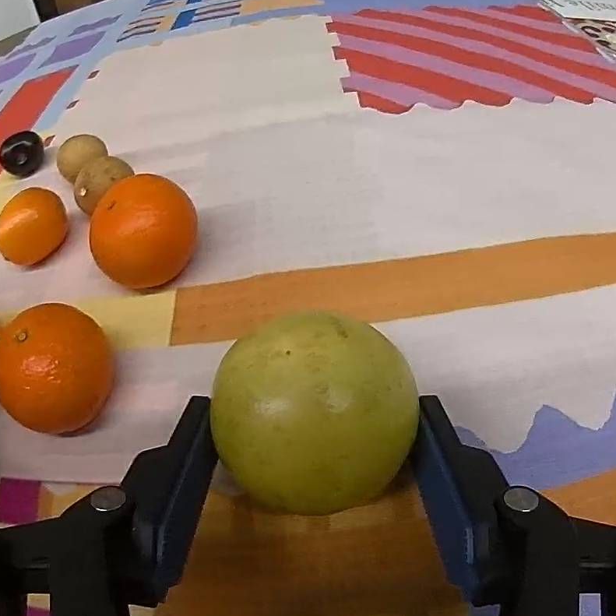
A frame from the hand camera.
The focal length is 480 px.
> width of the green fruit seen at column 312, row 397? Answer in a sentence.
To grasp the green fruit seen at column 312, row 397, the gripper must open about 4.6 cm.
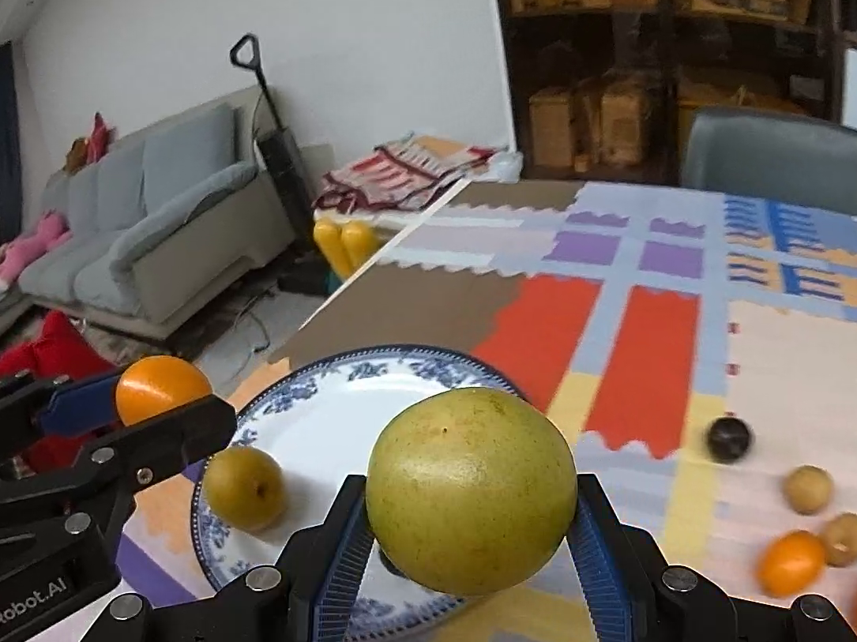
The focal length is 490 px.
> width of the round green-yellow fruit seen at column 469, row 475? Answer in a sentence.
To grasp the round green-yellow fruit seen at column 469, row 475, the gripper must open about 4.4 cm.
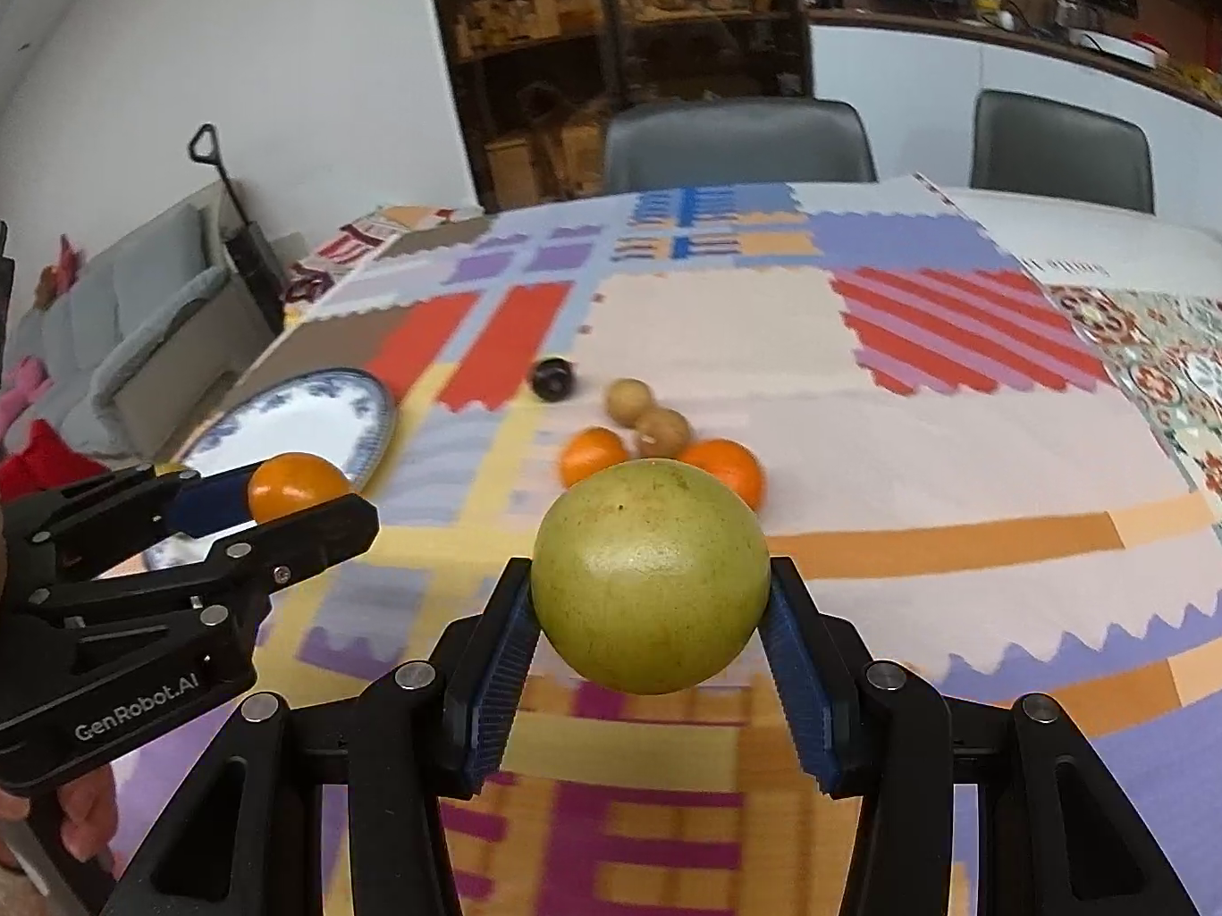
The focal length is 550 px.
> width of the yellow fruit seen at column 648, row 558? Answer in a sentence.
To grasp the yellow fruit seen at column 648, row 558, the gripper must open about 4.4 cm.
